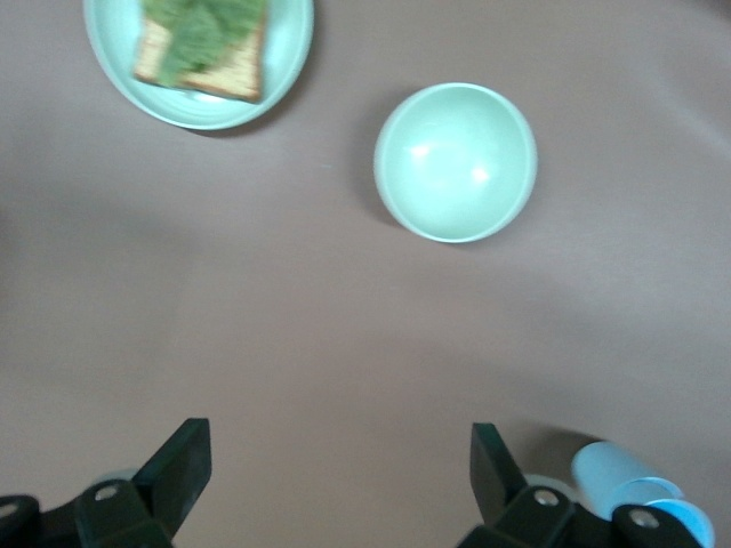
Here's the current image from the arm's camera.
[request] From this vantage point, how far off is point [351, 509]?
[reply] around 50.2 cm
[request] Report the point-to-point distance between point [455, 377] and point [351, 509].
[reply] around 19.6 cm
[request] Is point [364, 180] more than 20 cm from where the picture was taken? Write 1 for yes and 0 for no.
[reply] 1
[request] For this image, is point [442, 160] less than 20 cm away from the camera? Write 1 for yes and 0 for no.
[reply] 0
